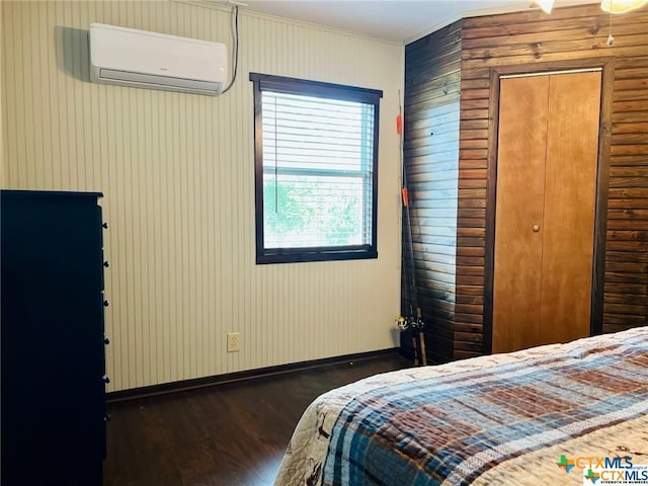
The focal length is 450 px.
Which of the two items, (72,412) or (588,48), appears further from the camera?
(588,48)

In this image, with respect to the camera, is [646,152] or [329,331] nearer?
[646,152]

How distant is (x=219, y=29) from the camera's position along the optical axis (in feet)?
9.23

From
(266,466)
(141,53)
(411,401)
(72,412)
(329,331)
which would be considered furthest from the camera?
(329,331)

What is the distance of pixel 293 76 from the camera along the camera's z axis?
306 cm

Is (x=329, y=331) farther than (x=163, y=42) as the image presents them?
Yes

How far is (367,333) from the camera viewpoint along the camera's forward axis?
3.49 metres

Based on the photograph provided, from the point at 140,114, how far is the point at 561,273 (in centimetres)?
270

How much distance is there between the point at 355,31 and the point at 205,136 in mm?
1349

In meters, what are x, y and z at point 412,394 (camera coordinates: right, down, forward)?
(0.22, 0.38, 1.14)

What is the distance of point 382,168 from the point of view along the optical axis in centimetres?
345

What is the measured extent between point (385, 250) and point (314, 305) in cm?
72

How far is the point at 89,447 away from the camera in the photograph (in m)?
1.75

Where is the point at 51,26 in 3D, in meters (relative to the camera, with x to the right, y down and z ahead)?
(-1.45, -1.15, 2.42)

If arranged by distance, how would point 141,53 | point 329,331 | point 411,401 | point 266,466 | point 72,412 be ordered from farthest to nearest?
point 329,331
point 141,53
point 266,466
point 72,412
point 411,401

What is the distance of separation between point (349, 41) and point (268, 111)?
0.83 m

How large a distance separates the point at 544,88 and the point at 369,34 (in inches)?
50.2

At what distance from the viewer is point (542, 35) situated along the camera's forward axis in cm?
276

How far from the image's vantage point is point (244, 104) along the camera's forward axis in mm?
2920

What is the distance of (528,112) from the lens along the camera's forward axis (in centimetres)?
281

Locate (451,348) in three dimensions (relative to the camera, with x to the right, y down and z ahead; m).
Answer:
(0.86, 0.71, 3.06)

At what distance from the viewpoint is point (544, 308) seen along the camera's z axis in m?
2.85

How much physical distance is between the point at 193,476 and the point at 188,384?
98 centimetres
